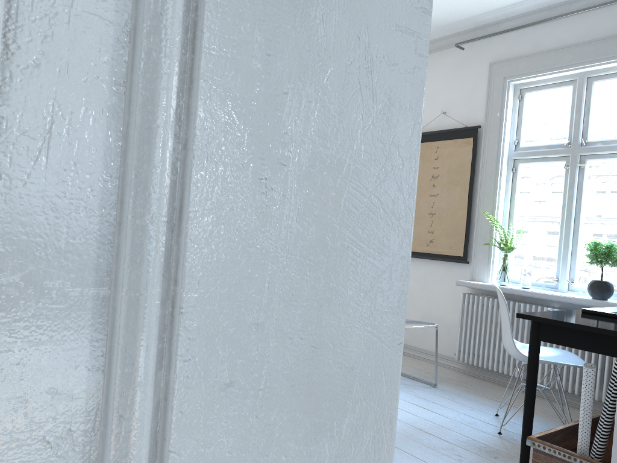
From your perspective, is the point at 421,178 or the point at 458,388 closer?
the point at 458,388

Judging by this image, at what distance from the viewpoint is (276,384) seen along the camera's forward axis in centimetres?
22

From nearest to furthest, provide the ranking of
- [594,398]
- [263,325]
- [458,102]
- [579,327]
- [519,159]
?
[263,325] < [579,327] < [594,398] < [519,159] < [458,102]

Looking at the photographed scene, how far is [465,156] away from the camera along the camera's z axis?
4.46 metres

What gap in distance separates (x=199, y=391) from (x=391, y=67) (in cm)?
16

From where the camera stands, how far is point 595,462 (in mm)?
1959

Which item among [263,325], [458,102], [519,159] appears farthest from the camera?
[458,102]

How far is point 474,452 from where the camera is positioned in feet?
8.83

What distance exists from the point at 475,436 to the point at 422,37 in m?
3.02

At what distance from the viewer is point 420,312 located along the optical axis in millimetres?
4788

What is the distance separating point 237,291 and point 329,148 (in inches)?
2.8

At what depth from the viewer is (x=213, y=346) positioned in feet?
0.65

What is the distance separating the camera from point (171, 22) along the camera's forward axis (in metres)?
0.18

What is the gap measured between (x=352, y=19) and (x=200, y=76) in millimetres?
80

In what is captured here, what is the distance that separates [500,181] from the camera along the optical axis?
424 cm

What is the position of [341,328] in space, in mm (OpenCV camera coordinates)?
(15, 39, 237)

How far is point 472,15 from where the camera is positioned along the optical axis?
4.15 m

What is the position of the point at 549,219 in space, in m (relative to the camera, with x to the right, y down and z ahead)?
(1.82, -0.16, 4.03)

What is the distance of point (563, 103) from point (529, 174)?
0.56 meters

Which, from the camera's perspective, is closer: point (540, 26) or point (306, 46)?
point (306, 46)

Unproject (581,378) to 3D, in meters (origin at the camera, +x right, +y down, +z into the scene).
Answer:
(1.82, 0.92, 3.56)

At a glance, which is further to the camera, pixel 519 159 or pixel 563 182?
pixel 519 159

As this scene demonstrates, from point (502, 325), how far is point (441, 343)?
1557mm
